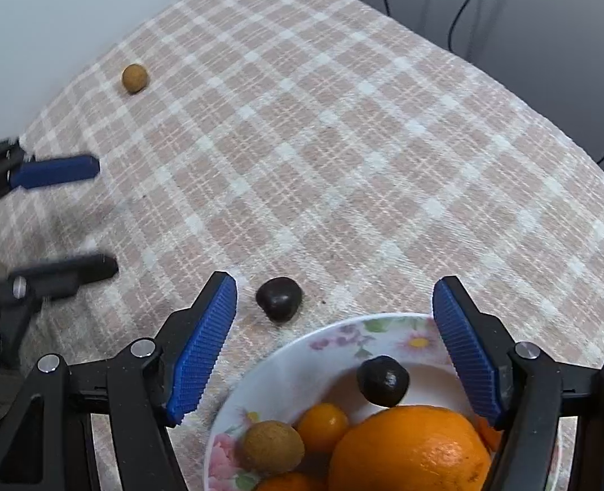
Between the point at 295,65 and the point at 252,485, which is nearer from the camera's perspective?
the point at 252,485

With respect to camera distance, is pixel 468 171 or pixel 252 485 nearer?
pixel 252 485

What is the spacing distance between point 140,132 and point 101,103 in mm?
77

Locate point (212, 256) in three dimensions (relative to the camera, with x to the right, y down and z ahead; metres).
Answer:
(-0.056, 0.008, 0.214)

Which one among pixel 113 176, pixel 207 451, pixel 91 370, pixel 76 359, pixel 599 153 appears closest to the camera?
pixel 91 370

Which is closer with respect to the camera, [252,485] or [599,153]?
[252,485]

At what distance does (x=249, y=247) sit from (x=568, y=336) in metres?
0.21

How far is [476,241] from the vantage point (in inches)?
7.56

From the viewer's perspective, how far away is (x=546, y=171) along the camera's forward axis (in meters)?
0.20

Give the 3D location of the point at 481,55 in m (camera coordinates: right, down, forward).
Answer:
(0.236, -0.244, 0.362)

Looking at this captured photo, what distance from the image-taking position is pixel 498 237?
0.19 metres

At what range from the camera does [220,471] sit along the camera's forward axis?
14.5 cm

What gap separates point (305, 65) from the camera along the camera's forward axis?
9.81 inches

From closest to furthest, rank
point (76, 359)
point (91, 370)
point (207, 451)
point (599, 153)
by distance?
point (91, 370)
point (207, 451)
point (76, 359)
point (599, 153)

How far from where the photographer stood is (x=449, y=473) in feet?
0.35

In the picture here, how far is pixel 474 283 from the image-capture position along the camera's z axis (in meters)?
0.19

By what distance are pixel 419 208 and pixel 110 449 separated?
0.26 m

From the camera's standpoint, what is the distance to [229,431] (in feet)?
0.50

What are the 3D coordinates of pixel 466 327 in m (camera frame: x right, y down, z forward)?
(0.044, 0.024, 0.087)

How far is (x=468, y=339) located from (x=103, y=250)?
9.33 inches

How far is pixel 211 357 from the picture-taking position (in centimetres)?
9.9

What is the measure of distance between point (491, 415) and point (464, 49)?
1.543 feet

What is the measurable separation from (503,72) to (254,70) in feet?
1.07
